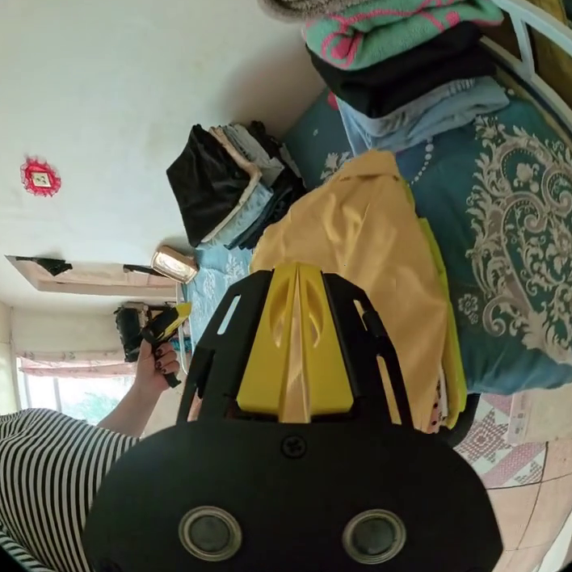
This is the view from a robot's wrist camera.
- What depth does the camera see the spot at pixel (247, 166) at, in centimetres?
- Approx. 60.0 cm.
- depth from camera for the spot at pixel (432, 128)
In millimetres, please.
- Approx. 365 mm.
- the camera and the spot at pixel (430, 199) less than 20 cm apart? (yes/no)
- No.
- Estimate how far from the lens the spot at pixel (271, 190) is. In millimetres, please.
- Approx. 626 mm.
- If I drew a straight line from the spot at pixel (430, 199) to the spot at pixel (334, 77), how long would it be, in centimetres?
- Approx. 34.0 cm.
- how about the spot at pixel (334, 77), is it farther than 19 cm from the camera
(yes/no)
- Yes.
